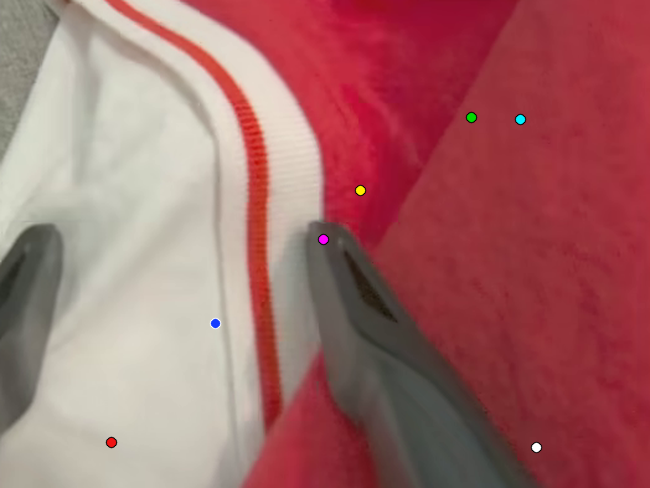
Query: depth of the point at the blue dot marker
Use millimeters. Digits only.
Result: 102
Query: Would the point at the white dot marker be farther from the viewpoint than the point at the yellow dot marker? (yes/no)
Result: no
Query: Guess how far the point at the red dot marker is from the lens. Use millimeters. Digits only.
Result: 91
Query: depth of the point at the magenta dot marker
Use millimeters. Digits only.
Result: 101
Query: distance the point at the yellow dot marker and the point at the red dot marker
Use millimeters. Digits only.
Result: 60
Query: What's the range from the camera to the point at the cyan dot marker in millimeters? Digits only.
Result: 93
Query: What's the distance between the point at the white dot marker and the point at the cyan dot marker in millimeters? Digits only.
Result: 43
